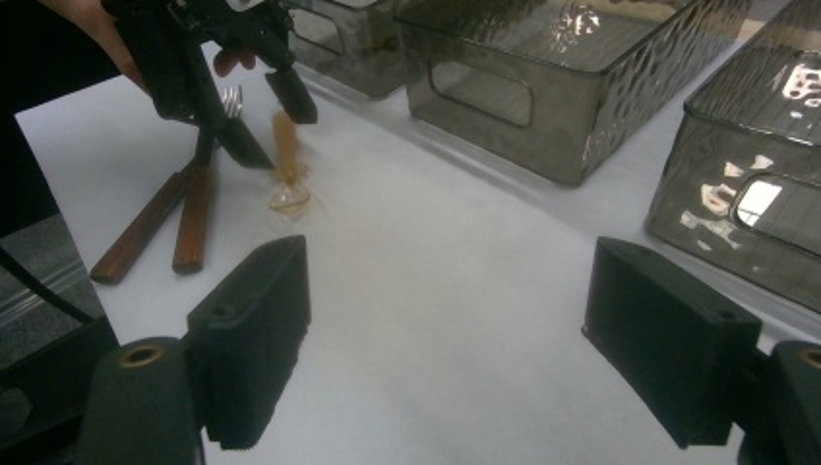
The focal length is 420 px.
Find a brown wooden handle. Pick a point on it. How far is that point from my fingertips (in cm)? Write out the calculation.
Where the fingertips would meet: at (443, 257), depth ≈ 11.2 cm
Brown wooden handle: at (113, 266), depth ≈ 25.0 cm
Ahead = object depth - fingertip depth = 25.0 - 11.2 = 13.8 cm
Right of the fingertips ≈ -18.7 cm
Down from the fingertips ≈ 1.4 cm
Total distance = sqrt(ahead^2 + right^2 + down^2) = sqrt(13.8^2 + (-18.7)^2 + 1.4^2) = 23.3 cm
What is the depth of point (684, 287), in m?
0.077
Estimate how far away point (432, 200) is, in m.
0.268
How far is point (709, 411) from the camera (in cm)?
7.1
